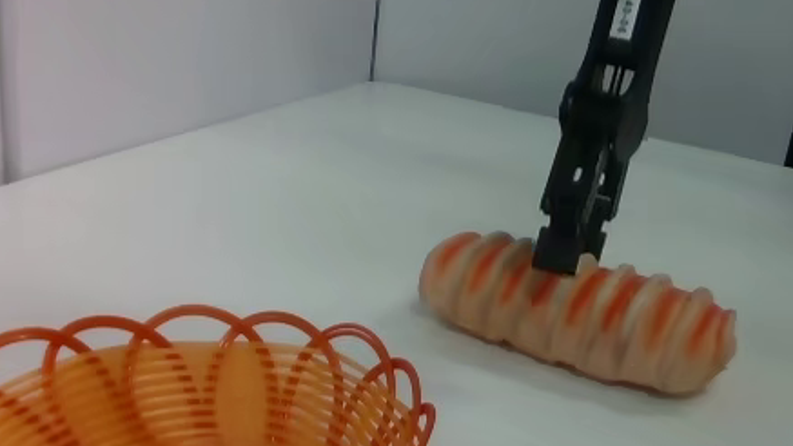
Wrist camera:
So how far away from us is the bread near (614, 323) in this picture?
Close to 46.6 cm.
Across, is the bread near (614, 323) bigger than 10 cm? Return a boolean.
False
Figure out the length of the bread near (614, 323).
Best guess, 14.4 cm.
